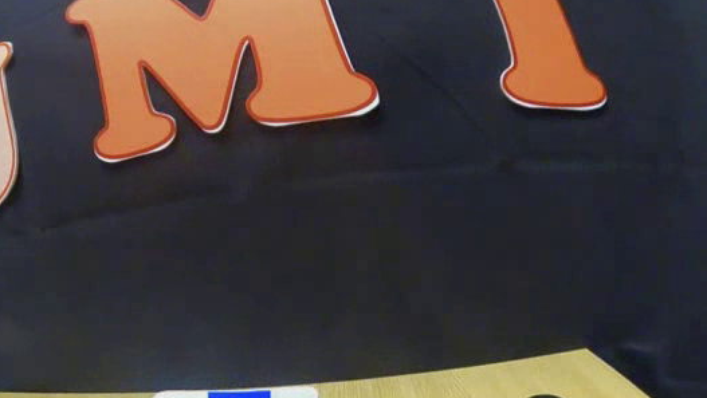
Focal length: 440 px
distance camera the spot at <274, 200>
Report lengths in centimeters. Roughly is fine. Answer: 53
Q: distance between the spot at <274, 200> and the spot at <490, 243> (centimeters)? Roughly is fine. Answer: 28
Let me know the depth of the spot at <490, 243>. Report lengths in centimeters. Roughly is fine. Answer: 54
